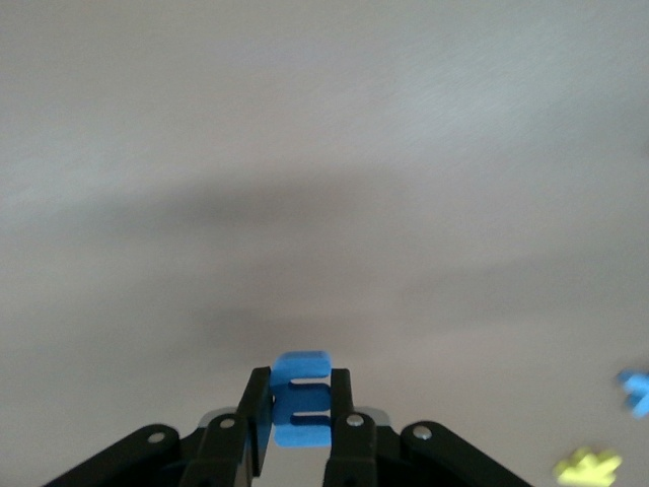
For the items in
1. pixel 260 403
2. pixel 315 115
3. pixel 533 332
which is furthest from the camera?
pixel 533 332

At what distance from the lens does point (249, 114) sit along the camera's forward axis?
0.223 metres

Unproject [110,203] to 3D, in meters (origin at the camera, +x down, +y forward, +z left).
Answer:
(-0.026, 0.239, 0.133)

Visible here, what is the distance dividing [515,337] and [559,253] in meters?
0.058

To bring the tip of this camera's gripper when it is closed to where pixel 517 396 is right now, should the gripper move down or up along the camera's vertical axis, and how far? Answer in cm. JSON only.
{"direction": "down", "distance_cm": 3.8}

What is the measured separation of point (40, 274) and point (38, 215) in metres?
0.039

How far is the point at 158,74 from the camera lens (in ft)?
0.725

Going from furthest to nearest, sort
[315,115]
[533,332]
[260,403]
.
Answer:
[533,332], [315,115], [260,403]

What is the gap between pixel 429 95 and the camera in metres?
0.217

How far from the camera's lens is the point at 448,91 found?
21.6cm

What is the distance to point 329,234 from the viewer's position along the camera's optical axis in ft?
0.775

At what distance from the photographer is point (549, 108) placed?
0.215m

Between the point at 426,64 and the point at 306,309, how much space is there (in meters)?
0.158

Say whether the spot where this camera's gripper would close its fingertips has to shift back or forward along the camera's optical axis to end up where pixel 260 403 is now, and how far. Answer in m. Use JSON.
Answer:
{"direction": "back", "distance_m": 0.032}

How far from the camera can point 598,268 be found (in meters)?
0.232

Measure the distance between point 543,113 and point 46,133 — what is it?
28.7 cm

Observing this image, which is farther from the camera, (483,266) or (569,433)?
(569,433)

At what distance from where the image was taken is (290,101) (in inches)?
8.70

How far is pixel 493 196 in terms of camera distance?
0.743 feet

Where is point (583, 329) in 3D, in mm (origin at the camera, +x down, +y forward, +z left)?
(52, 241, -159)

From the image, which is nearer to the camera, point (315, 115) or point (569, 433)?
point (315, 115)

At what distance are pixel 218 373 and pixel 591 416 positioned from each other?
9.69 inches

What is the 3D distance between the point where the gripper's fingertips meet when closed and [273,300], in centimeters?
9.0

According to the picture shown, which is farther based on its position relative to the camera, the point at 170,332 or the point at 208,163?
the point at 170,332

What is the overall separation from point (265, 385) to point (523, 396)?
192mm

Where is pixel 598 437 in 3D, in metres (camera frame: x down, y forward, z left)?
(0.127, 0.257, -0.180)

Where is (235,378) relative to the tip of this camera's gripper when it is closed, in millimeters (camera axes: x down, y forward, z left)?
(29, 96, 50)
